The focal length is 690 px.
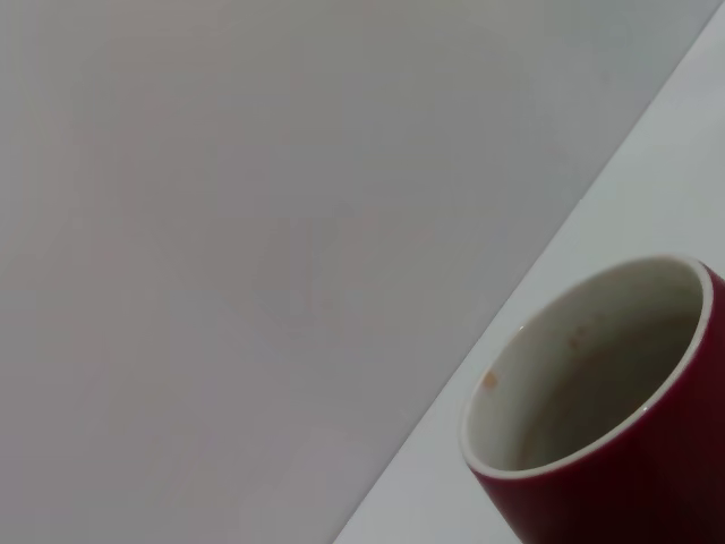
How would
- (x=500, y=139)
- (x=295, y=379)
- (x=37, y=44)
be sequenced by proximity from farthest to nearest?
(x=500, y=139) > (x=295, y=379) > (x=37, y=44)

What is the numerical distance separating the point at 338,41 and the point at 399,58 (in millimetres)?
51

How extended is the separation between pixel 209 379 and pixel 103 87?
0.194 meters

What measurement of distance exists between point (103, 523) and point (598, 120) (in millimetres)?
501

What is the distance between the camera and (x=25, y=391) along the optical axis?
39.6 cm

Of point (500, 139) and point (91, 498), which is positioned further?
point (500, 139)

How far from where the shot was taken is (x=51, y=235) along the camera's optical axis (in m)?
0.406

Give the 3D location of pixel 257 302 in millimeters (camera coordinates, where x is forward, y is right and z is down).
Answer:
(470, -66, 18)

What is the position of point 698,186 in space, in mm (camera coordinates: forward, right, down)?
(471, 232, -60)

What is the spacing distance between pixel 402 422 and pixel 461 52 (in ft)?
0.955

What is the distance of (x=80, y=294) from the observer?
16.23 inches

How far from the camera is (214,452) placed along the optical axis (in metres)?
0.455

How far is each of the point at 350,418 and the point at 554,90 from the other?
324 millimetres

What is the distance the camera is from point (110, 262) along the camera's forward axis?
42.3 centimetres

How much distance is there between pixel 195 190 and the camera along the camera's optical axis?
451 millimetres

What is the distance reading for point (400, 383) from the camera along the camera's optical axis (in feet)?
1.714

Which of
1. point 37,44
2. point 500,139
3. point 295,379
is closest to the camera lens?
point 37,44

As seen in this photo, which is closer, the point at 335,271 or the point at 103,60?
the point at 103,60

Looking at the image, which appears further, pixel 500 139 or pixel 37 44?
pixel 500 139

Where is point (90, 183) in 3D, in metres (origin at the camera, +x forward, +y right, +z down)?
(0.420, -0.160, -0.056)

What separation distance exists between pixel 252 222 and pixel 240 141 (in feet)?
0.180

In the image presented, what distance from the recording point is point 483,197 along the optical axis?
1.823 feet

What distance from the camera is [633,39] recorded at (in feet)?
2.061
